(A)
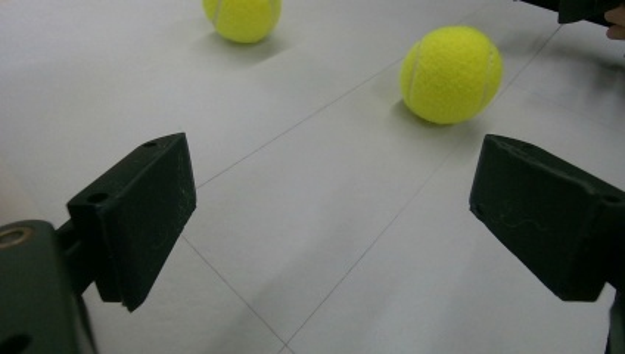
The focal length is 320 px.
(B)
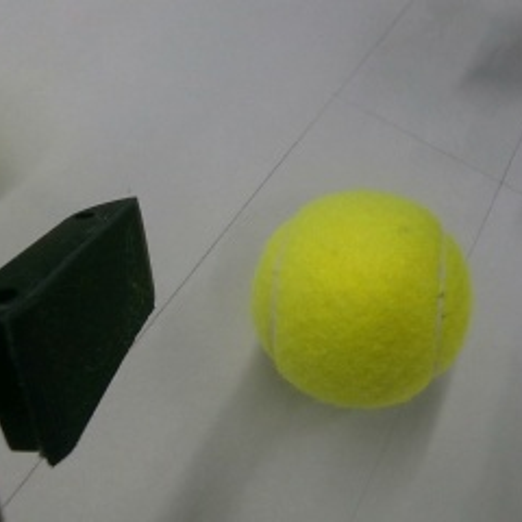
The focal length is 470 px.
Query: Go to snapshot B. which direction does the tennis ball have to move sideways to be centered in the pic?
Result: left
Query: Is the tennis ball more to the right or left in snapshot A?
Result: right
